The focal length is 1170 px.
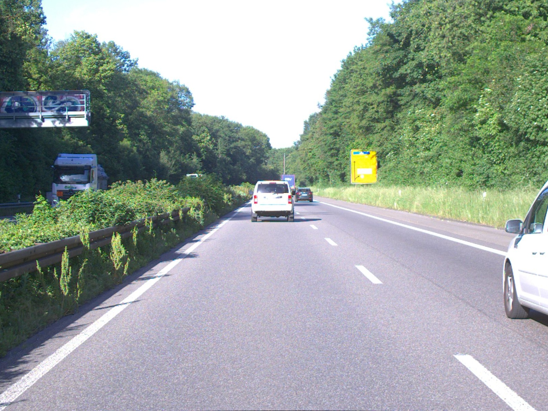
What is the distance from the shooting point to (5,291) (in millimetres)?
12590

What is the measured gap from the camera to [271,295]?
1621 cm

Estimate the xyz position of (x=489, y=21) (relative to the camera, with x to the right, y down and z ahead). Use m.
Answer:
(12.62, -10.68, 68.57)

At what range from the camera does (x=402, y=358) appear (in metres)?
10.4

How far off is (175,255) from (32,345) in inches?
553

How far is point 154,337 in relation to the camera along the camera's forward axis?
11660 mm

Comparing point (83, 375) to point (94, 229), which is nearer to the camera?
point (83, 375)

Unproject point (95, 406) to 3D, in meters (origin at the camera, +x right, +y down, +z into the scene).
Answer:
(-1.22, 1.36, 8.01)

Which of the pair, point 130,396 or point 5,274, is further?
point 5,274

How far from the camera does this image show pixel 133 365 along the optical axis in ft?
32.7

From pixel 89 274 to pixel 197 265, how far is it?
646 centimetres

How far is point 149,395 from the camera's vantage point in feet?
27.9

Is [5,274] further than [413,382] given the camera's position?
Yes

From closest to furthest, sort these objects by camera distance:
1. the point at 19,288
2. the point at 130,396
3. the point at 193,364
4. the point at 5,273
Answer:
the point at 130,396
the point at 193,364
the point at 5,273
the point at 19,288

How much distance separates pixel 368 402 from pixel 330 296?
7721 mm

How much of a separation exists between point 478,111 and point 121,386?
54559 mm

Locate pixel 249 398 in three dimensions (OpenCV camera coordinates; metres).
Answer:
(-0.18, 1.37, 8.38)

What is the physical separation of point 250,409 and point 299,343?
338 cm

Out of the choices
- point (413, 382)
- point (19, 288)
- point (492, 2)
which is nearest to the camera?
point (413, 382)

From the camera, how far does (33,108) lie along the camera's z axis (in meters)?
68.4

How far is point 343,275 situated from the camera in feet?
64.5

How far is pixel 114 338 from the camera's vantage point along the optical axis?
1150 cm

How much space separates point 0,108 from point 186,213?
41578 mm
